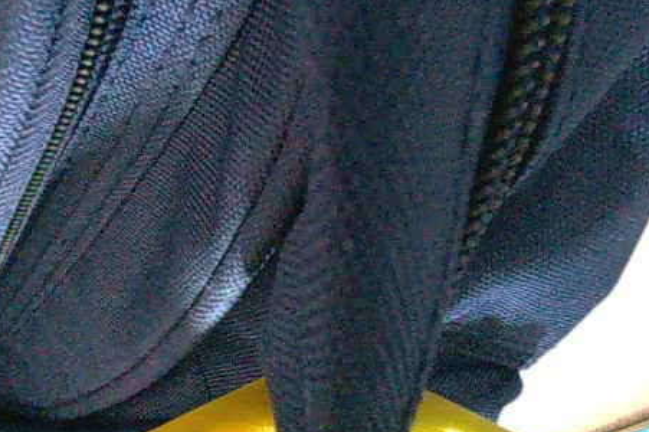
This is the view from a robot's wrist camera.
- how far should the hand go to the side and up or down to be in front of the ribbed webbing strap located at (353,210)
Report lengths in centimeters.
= 0.2 to the right, 4.1 up
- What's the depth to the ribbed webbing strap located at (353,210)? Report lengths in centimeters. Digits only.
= 6.6
